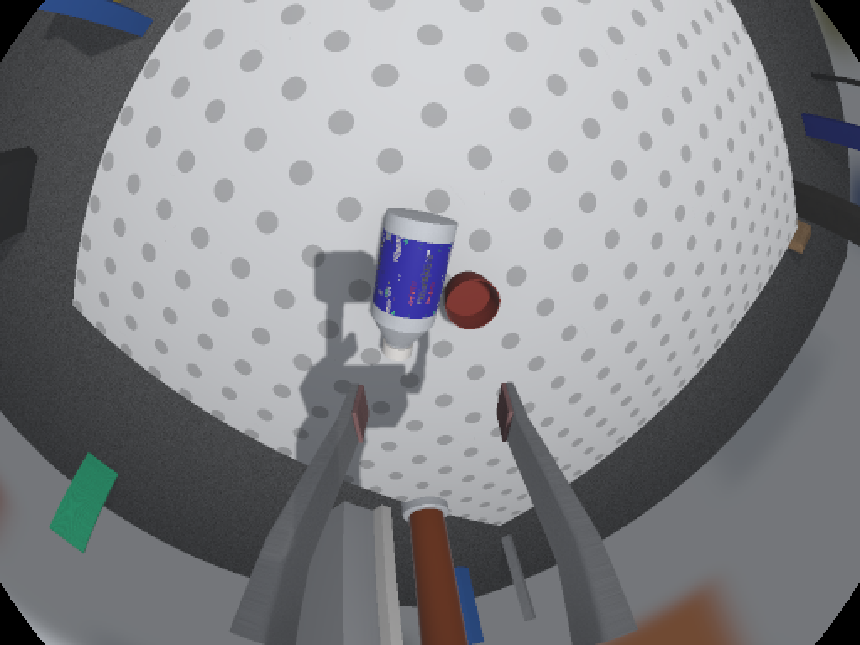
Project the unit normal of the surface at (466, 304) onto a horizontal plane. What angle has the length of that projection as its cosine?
90°
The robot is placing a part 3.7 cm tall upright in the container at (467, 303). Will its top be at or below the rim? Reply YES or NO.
NO
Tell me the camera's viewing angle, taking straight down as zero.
30°
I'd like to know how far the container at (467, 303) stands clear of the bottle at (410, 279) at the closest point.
0.8 cm
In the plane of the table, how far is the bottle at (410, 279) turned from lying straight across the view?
78°
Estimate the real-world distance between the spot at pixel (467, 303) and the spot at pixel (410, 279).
9.6 cm
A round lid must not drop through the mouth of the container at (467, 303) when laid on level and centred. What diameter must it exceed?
5.2 cm
